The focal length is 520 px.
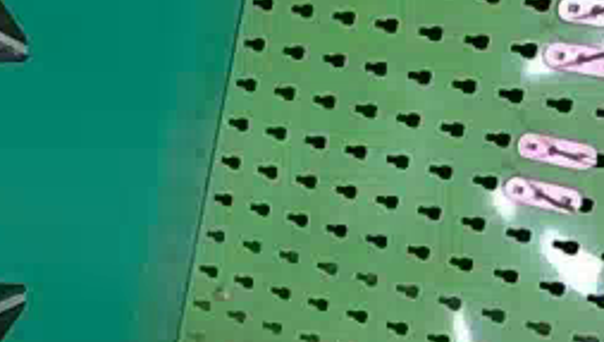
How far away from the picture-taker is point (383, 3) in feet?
2.150

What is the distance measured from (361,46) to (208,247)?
0.347 meters

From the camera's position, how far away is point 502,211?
66.4cm

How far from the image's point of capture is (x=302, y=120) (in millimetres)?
691

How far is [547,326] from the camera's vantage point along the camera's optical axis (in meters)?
0.679

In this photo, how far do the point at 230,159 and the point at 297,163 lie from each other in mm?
100

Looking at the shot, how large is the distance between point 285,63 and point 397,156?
19.2 centimetres

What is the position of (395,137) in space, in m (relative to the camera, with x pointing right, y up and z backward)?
(0.116, 0.043, -0.674)

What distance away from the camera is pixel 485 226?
667 mm

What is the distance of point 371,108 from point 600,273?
33.8 cm

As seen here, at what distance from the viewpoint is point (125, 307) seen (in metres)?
0.566

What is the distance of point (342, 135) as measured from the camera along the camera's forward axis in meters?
0.684

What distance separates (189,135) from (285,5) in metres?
0.213

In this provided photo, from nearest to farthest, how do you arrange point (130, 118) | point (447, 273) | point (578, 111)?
point (130, 118)
point (578, 111)
point (447, 273)

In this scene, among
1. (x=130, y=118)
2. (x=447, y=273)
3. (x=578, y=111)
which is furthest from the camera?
(x=447, y=273)

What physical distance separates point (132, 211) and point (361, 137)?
30.9cm

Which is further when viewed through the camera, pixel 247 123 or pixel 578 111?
pixel 247 123

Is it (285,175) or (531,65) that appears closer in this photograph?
(531,65)

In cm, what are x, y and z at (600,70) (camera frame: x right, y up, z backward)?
(33.8, 11.5, -62.5)

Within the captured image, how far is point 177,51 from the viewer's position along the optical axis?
0.536 metres

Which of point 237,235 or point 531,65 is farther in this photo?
point 237,235

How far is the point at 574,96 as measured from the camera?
0.634m

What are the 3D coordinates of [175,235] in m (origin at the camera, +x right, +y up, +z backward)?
(-0.165, -0.083, -0.655)
